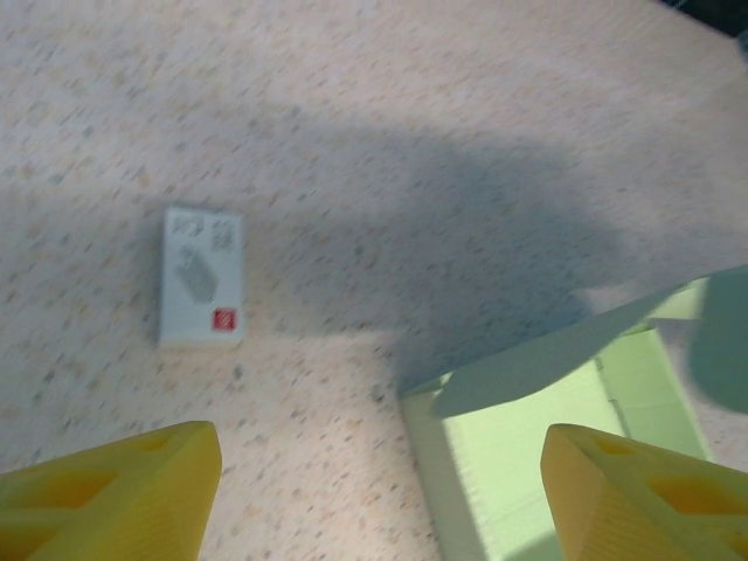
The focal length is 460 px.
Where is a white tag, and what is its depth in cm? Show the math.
Pixel: (201, 277)
Opposite edges: (201, 210), (201, 345)
Apparent size = 345 - 210 = 135 px
Real size ≈ 5.5 cm
Distance from the camera = focal length · real size / apparent size = 460 · 5.5 / 135 = 18.7 cm
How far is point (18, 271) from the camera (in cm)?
16.3
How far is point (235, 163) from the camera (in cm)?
21.8
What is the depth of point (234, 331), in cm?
17.6
